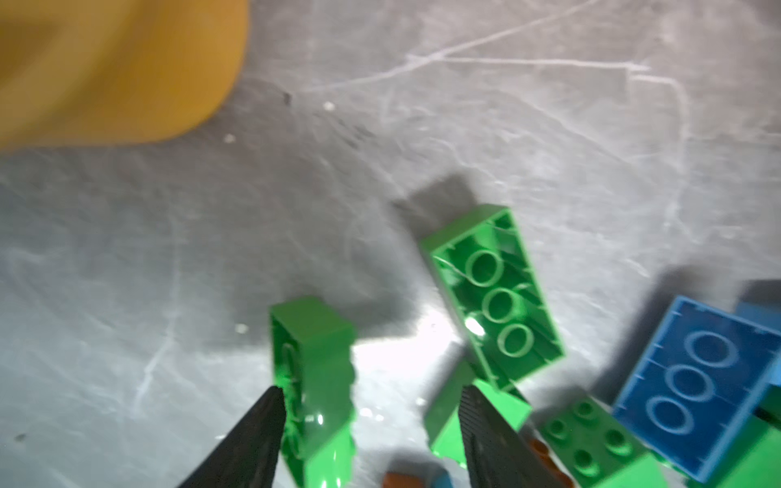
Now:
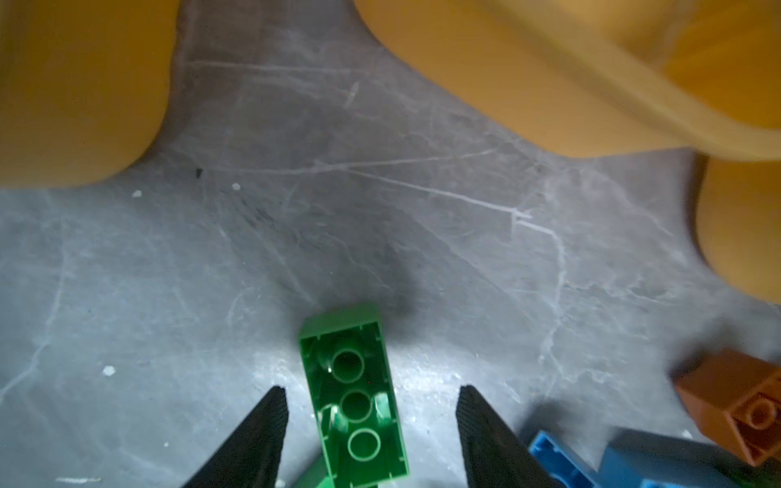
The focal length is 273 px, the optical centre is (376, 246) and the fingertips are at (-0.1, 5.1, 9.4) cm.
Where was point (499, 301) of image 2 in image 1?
[619, 173]
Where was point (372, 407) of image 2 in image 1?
[516, 301]
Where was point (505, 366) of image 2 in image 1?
[628, 242]
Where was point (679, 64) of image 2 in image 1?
out of view
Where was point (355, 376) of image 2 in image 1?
[492, 276]
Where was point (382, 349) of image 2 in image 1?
[518, 240]
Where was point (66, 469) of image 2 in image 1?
[223, 427]
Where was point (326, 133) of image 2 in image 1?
[415, 19]
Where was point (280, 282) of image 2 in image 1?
[391, 201]
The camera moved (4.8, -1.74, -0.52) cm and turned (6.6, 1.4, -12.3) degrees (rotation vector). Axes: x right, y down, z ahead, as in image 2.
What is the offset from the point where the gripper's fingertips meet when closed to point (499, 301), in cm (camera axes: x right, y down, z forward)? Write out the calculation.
Match in image 1: (619, 173)
Lens distortion: small
With the camera's turn undone = (619, 173) rotated by (-6.6, -1.4, 12.3) degrees = (611, 257)
Shift in x = 611 - 499 = 112 px
Pixels from centre = 611 - 376 = 235 px
Depth = (focal length * move right - pixels from centre * move ahead) / shift = (273 * 4.8 - 235 * (-0.52)) / 112 = (1310.4 - (-122.2)) / 112 = 1432.6 / 112 = 12.8 cm
Right of the camera: about 5.8 cm
Down from the camera: about 2.4 cm
Offset = (right, down, depth) - fingertips = (5.8, 2.4, 12.8) - (-0.1, 5.1, 9.4) = (5.9, -2.7, 3.4) cm
Between the fingers? no
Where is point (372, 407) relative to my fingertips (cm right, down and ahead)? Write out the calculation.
Match in image 1: (516, 301)
Lens distortion: small
With the camera's turn undone = (516, 301) rotated by (-6.6, -1.4, 12.3) degrees = (494, 363)
Shift in x = 494 - 372 = 122 px
Pixels from centre = 494 - 376 = 118 px
Depth = (focal length * move right - pixels from centre * move ahead) / shift = (273 * 4.8 - 118 * (-0.52)) / 122 = (1310.4 - (-61.36)) / 122 = 1371.76 / 122 = 11.2 cm
Right of the camera: about -0.1 cm
Down from the camera: about 6.2 cm
Offset = (right, down, depth) - fingertips = (-0.1, 6.2, 11.2) - (-0.1, 5.1, 9.4) = (0.0, 1.1, 1.8) cm
Between the fingers? maybe
